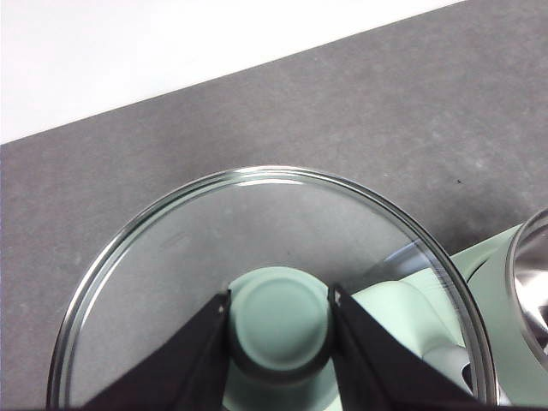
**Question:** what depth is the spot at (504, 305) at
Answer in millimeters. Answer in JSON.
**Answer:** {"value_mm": 259}

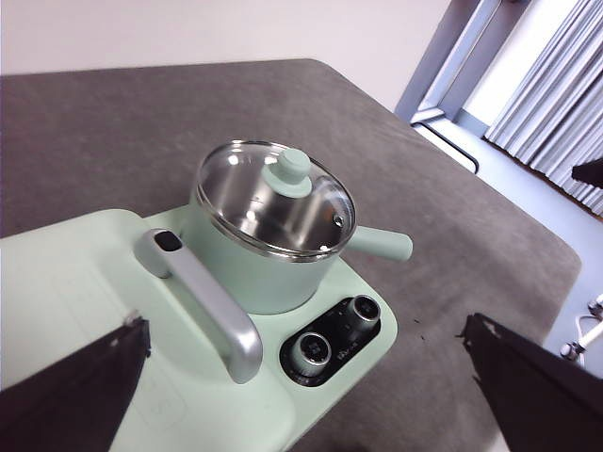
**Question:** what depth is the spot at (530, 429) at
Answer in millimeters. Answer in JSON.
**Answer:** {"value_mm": 92}

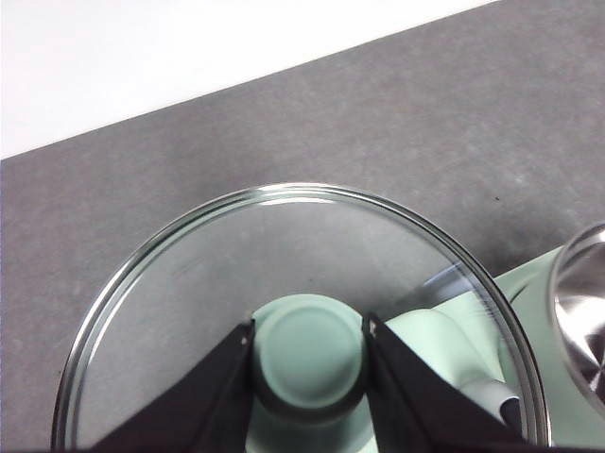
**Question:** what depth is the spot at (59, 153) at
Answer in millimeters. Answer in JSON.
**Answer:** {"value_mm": 496}

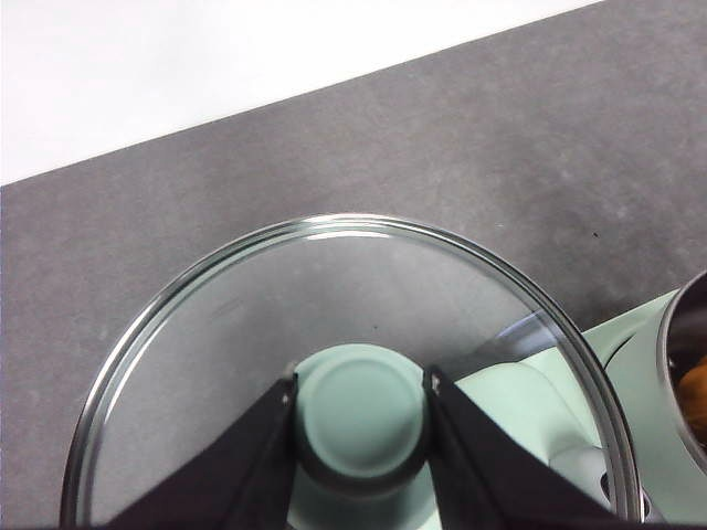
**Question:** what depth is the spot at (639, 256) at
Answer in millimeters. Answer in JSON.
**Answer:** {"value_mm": 452}

